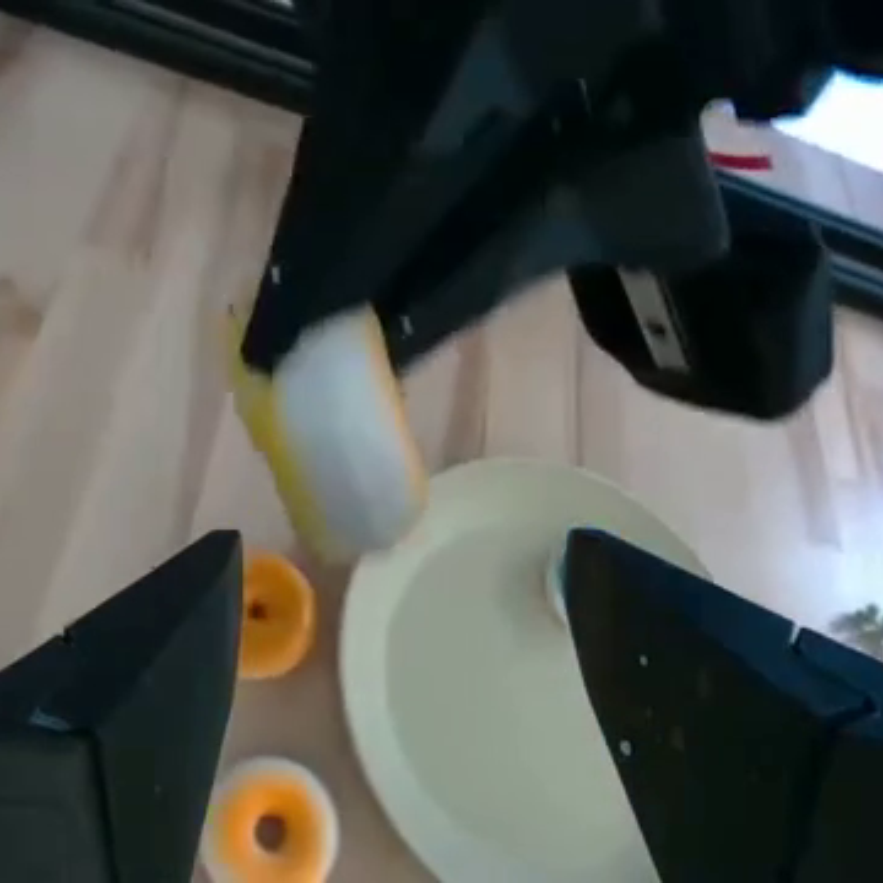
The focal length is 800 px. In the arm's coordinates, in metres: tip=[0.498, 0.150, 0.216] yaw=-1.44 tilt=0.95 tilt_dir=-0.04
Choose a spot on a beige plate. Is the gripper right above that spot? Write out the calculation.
Beige plate: pixel (486, 643)
Spot straight below the gripper: (239, 796)
Offset right in the picture: about 0.104 m
Offset up in the picture: about 0.068 m
Picture right, in the arm's axes = (cos(yaw), sin(yaw)) = (cos(-1.44), sin(-1.44)) = (0.130, -0.991)
Picture up, in the arm's axes = (-sin(yaw), cos(yaw)) = (0.991, 0.130)
Move = offset right * picture right + offset up * picture up = 0.104 * (0.130, -0.991) + 0.068 * (0.991, 0.130) = (0.081, -0.094) m
Target = tip + move = (0.498, 0.150) + (0.081, -0.094) = (0.579, 0.056) m
Distance to move = sqrt(0.081^2 + (-0.094)^2) = 0.124 m
Lined up (within 0.02 m)? 0.124 >= 0.02, so no
